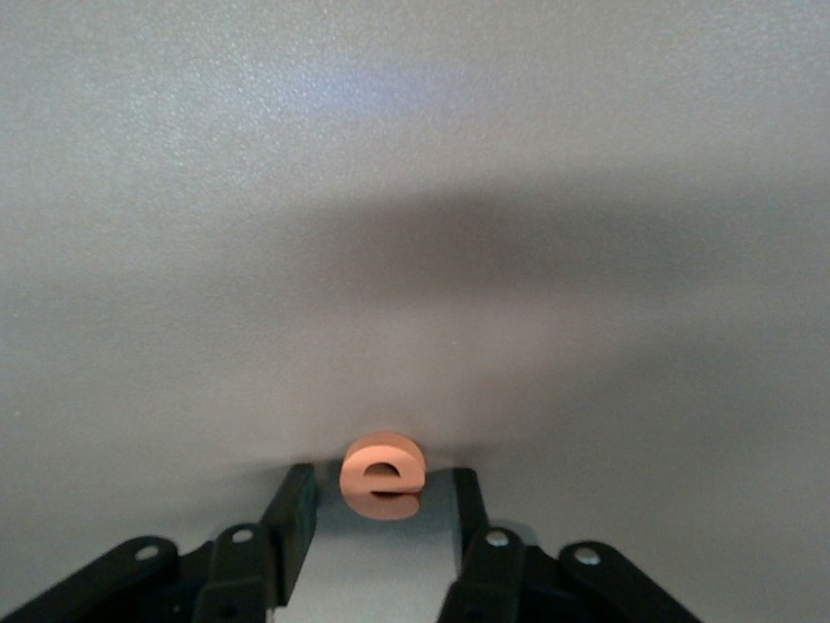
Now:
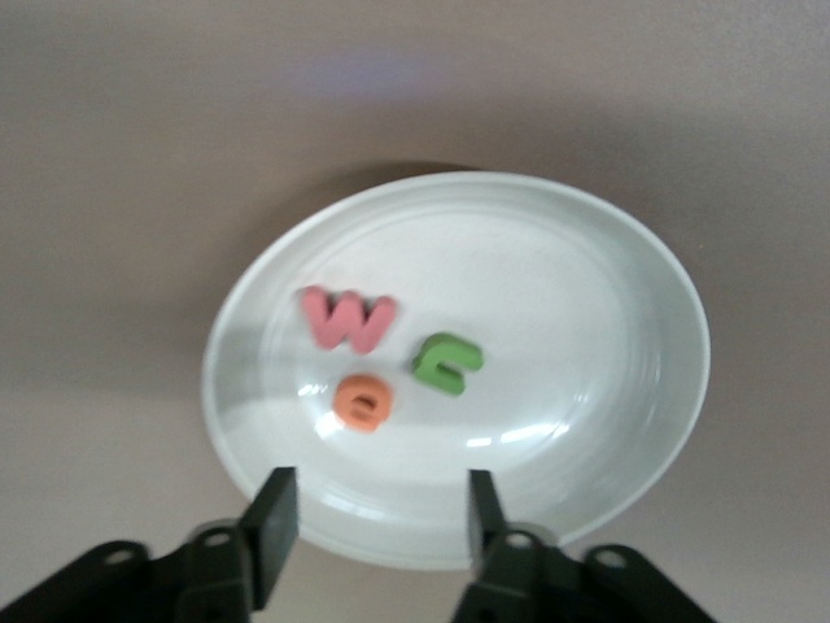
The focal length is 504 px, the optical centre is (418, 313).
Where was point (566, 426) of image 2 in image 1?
out of view
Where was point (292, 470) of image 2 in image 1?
on the gripper
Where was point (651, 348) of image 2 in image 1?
out of view
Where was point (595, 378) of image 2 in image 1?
out of view
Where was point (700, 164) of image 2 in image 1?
out of view
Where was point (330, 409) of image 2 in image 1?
out of view
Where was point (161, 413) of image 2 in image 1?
out of view
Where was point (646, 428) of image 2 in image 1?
out of view
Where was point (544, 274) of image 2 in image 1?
out of view
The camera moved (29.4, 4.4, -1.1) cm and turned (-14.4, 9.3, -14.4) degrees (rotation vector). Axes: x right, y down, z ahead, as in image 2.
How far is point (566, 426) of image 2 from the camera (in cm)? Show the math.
Match in image 1: out of view, so can't triangulate
Depth: about 23.6 cm
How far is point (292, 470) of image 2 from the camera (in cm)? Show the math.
Match in image 1: it moves with the camera, so can't triangulate
Depth: about 15.3 cm
